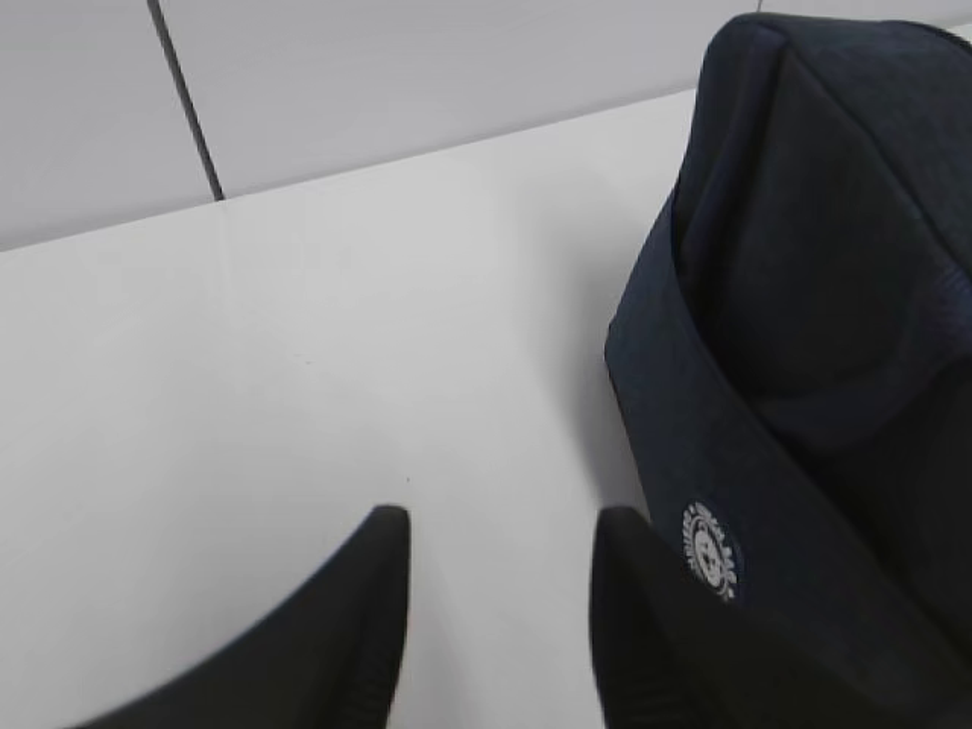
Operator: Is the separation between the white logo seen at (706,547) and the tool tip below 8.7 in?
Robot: yep
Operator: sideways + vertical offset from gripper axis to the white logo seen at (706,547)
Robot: 2.8 in to the right, 3.2 in down
